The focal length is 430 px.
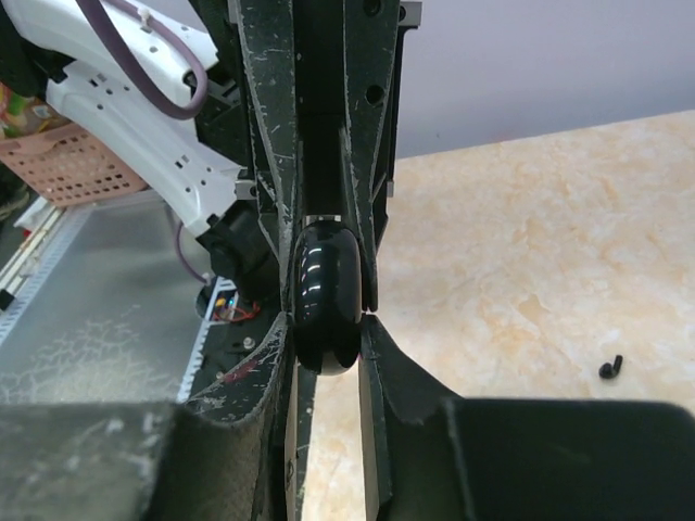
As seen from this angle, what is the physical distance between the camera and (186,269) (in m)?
0.655

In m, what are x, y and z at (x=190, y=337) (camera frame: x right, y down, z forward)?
(-0.207, 0.096, 0.561)

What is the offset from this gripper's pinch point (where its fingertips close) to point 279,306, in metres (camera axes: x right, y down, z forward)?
(-0.083, 0.034, 0.397)

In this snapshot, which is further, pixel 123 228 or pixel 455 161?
pixel 123 228

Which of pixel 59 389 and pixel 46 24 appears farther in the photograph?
pixel 59 389

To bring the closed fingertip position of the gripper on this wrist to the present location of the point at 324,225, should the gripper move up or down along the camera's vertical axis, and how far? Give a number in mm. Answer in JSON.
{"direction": "up", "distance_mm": 32}

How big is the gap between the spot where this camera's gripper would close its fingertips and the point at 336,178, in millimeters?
77

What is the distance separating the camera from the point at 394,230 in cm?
60.5

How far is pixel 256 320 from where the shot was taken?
539 millimetres

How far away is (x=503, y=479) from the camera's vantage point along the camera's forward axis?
3.6cm

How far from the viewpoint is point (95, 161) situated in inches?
30.82

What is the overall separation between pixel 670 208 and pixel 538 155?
0.623 ft

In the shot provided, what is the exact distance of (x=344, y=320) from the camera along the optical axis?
12.0 centimetres

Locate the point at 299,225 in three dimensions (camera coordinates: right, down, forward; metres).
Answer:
(-0.017, -0.014, 0.152)

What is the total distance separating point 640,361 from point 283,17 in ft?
1.420

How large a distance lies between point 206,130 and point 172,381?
33.7 centimetres

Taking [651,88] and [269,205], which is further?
[651,88]

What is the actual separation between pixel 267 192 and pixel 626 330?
0.407 m

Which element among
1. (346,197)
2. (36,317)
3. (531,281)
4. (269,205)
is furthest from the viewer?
(36,317)

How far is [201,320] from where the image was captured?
1.900 feet

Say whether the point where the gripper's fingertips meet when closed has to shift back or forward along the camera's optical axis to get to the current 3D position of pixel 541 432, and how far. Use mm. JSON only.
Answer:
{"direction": "back", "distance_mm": 116}

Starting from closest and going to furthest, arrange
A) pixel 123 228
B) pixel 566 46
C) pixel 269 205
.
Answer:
pixel 269 205, pixel 566 46, pixel 123 228

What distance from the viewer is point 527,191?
59.3 centimetres

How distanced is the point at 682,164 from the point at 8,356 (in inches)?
38.62

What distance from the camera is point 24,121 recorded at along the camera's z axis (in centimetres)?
70.7

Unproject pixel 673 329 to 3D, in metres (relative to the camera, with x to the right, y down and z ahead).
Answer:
(0.322, 0.065, 0.415)

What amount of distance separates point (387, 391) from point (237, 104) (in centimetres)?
25.2
